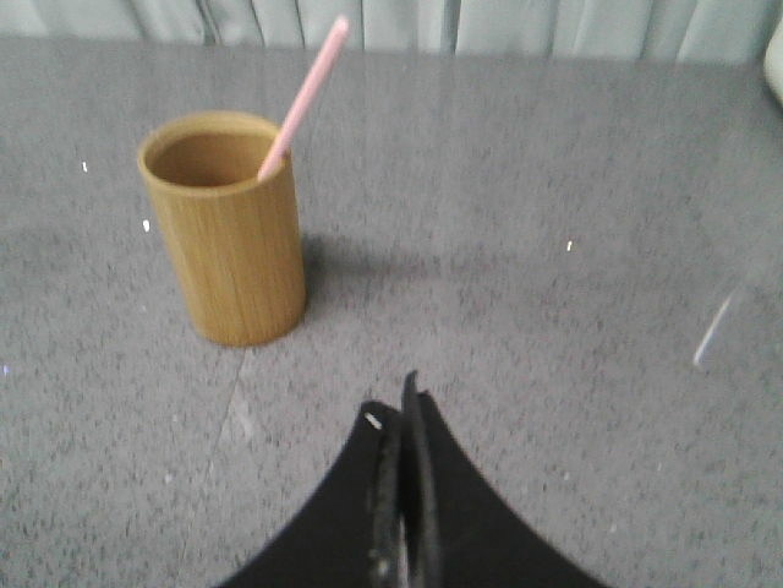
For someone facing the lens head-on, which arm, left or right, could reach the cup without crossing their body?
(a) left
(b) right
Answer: (b)
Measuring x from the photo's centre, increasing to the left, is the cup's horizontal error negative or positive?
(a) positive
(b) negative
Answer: (a)
